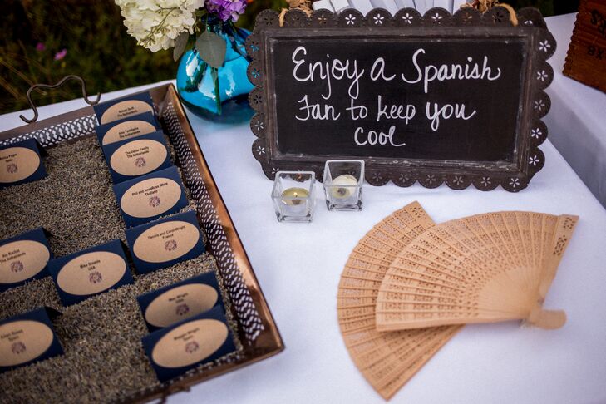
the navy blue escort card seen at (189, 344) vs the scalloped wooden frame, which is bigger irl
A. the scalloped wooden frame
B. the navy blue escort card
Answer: A
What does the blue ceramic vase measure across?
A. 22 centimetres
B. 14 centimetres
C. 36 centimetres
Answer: B
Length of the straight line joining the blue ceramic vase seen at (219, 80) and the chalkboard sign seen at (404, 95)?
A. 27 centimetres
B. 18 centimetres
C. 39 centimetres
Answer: A
